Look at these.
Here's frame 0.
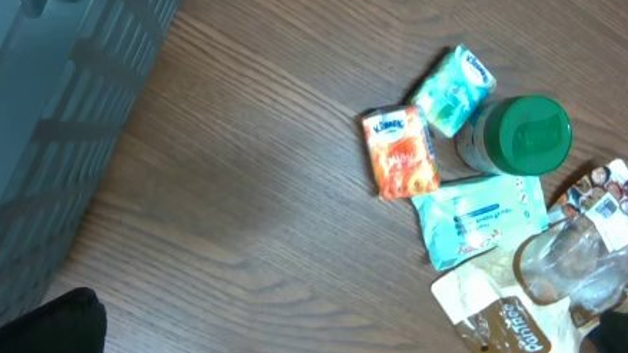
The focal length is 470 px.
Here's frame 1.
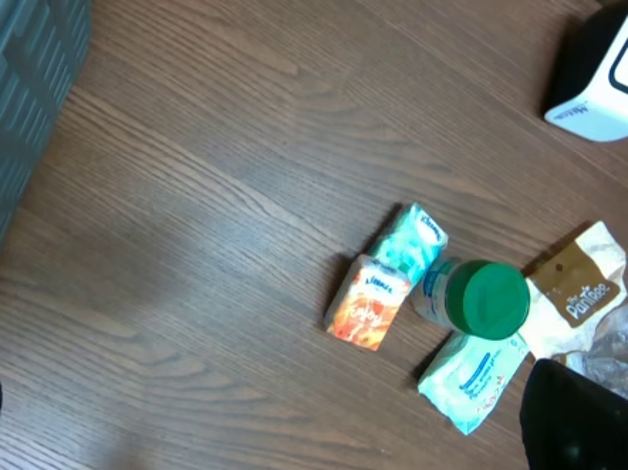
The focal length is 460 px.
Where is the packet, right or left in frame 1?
right

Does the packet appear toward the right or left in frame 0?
right

